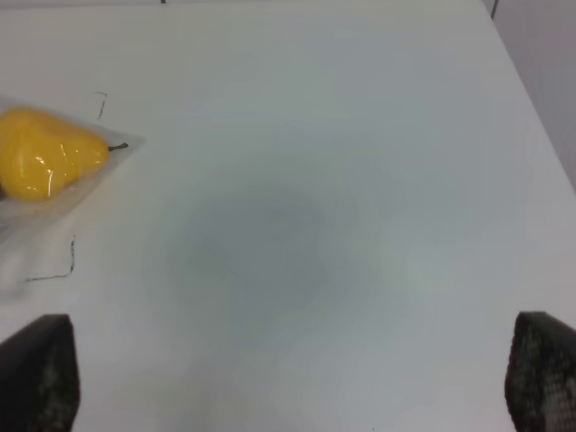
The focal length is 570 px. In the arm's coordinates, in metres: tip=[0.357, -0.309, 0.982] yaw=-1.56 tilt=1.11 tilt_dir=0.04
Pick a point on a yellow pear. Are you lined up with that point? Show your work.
Yellow pear: pixel (44, 153)
Going straight down, the gripper lands: below the picture
Error right in the picture ≈ -0.201 m
Error up in the picture ≈ 0.288 m
Picture right, in the arm's axes = (cos(yaw), sin(yaw)) = (cos(-1.56), sin(-1.56)) = (0.011, -1.000)
Picture up, in the arm's axes = (-sin(yaw), cos(yaw)) = (1.000, 0.011)
Move = error right × picture right + error up × picture up = -0.201 × (0.011, -1.000) + 0.288 × (1.000, 0.011) = (0.286, 0.204) m
New position = tip + move = (0.357, -0.309) + (0.286, 0.204) = (0.643, -0.105) m
Distance to move = √(0.286² + 0.204²) = 0.351 m
Lined up (within 0.02 m)? 0.351 ≥ 0.02, so no
